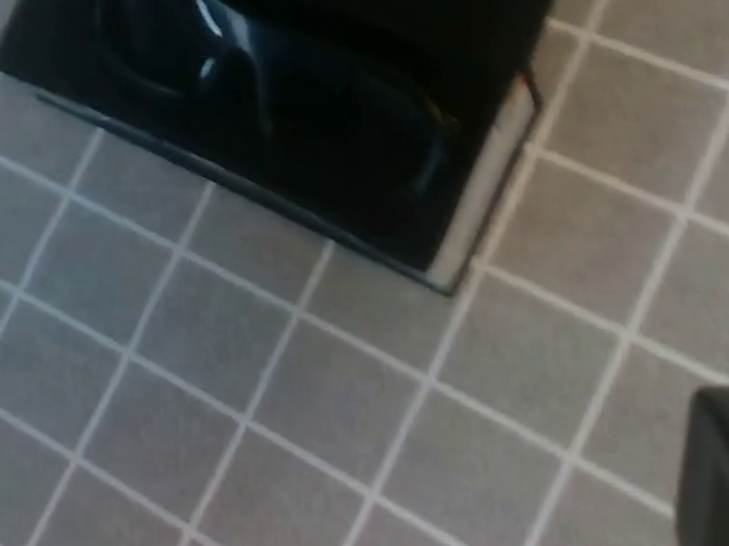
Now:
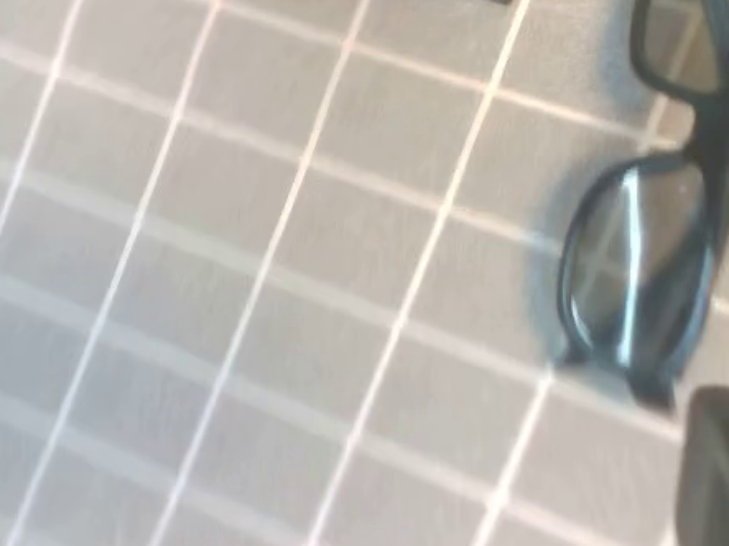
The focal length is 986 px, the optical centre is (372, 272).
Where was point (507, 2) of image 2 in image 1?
[451, 296]
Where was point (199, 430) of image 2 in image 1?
out of view
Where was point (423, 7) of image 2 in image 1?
[372, 287]
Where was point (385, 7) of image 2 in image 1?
[336, 282]
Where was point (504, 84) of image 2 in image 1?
[442, 378]
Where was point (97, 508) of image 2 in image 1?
out of view
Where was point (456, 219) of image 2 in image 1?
[383, 503]
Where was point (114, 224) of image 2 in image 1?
[56, 454]
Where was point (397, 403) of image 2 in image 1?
out of view
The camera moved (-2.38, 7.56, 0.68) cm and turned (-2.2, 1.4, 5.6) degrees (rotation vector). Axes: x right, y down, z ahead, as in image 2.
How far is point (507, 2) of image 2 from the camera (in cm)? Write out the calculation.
Match in image 1: (451, 296)
Lens distortion: small
With the camera's turn undone = (451, 296) rotated by (2.2, -1.4, -5.6) degrees = (427, 252)
Shift in y = 252 - 2 = 250 px
Pixels from centre = 252 - 272 = -20 px
Depth = (focal length * move down - pixels from centre * move ahead) / shift = (986 * 7.56 - (-20) * 0.68) / 250 = (7454.16 - (-13.6)) / 250 = 7467.76 / 250 = 29.9 cm
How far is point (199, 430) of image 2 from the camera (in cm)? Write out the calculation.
Match in image 1: out of view, so can't triangulate
Depth by eye ≈ 32.0 cm
